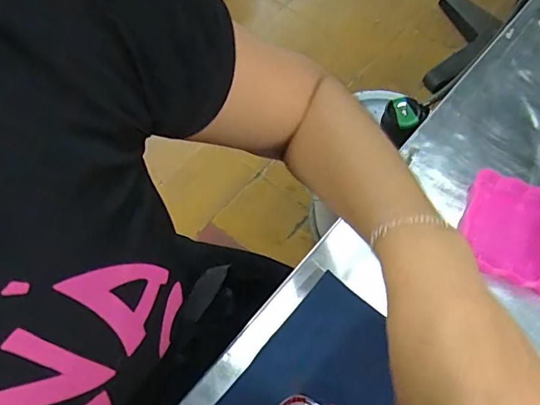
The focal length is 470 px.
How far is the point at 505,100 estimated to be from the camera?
20.81 inches

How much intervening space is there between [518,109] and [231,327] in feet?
1.323

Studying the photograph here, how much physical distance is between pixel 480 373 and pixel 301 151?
0.601 feet

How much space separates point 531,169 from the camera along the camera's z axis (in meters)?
0.479

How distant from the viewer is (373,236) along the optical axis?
242mm

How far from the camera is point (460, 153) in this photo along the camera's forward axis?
0.491m

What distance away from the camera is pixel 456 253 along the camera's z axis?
22.0 centimetres

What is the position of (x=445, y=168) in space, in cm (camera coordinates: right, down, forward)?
(19.2, -3.7, 49.0)

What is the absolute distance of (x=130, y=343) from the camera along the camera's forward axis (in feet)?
0.816

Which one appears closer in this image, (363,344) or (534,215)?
(363,344)

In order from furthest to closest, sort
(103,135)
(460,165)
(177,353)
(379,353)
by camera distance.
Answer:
(460,165)
(177,353)
(379,353)
(103,135)

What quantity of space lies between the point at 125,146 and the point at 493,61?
0.500 m

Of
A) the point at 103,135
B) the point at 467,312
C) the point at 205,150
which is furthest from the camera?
the point at 205,150

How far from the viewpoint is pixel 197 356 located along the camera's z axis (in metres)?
0.436

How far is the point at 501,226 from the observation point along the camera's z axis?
44.0 centimetres

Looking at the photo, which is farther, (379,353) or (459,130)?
(459,130)

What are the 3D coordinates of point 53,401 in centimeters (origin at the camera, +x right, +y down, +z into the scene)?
(-10.1, 9.4, 22.8)

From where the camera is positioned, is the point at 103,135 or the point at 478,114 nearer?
the point at 103,135

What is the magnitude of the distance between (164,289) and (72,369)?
0.198 ft

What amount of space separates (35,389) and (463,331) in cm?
19.5

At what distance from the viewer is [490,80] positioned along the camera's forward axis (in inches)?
21.38

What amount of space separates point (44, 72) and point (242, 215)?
115.4cm

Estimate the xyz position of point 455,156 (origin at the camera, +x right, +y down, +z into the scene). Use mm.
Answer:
(202, -49, 488)
